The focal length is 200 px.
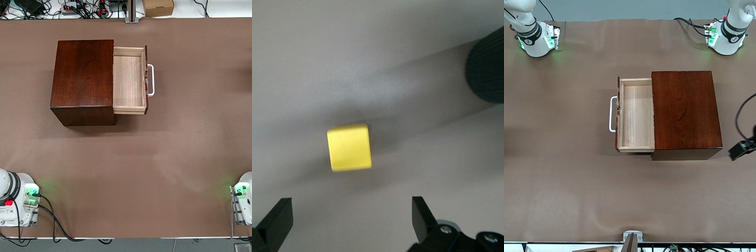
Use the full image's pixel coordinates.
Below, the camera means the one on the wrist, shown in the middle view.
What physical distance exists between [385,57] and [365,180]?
0.584 ft

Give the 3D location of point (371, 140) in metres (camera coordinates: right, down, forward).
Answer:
(-0.010, 0.020, 0.293)

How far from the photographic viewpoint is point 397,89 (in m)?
0.287

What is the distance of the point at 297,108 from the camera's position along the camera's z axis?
0.281 meters

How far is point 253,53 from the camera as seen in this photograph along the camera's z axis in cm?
26.9

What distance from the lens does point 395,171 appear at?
0.985ft

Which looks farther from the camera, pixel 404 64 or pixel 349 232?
pixel 349 232

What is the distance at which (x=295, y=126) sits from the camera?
28.3cm

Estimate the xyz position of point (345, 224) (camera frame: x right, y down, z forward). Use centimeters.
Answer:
(-4.9, 15.0, 30.4)

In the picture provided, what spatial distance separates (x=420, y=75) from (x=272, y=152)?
238mm

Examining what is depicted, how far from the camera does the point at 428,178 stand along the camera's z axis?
304mm

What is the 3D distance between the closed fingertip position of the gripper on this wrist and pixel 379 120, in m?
0.147

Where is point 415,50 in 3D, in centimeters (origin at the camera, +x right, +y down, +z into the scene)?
(5.1, -10.5, 28.3)

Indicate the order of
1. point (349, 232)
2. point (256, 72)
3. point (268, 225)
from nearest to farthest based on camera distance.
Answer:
point (268, 225) < point (256, 72) < point (349, 232)

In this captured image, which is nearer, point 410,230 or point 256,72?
point 256,72

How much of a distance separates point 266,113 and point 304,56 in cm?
9.6

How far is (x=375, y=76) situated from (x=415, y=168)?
0.146 m

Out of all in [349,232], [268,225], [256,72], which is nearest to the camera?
[268,225]

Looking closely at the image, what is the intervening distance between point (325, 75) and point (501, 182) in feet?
0.987

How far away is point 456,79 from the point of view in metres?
0.291

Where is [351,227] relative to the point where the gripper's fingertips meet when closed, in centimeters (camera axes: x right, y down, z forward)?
(-2.0, 9.4, 14.3)

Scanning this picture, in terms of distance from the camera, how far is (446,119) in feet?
0.973

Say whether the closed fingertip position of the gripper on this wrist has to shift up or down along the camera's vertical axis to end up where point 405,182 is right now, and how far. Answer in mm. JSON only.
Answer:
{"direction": "down", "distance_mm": 24}

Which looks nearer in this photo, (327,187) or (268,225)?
(268,225)

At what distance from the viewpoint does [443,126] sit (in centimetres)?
29.7

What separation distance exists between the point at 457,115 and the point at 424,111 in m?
0.048

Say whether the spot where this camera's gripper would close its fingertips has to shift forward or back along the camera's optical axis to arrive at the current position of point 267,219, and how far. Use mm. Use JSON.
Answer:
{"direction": "back", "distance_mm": 48}
